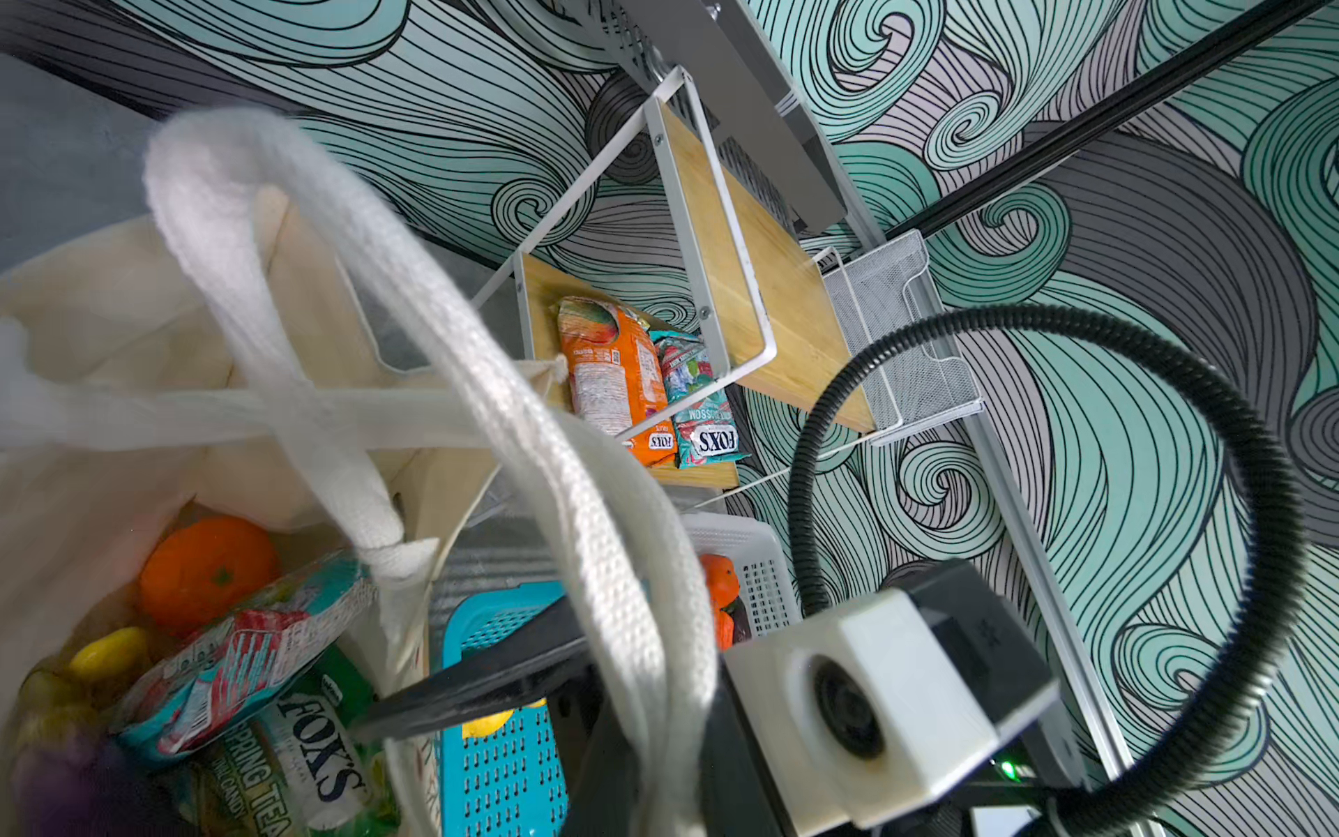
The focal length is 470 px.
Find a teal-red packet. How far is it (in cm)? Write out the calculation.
Location: (247, 651)
Endpoints: (220, 622), (272, 697)
Span in the image = √((272 − 220)² + (697 − 622)²) = 91 px
Physical span ≈ 3.8 cm
Depth = focal length × physical span / span in the image = 470 × 3.8 / 91 = 19.6 cm
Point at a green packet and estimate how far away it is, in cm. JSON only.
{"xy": [311, 762], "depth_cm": 21.7}
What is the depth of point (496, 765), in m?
0.405
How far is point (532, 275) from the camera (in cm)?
42.5
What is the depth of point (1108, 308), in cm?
62.1
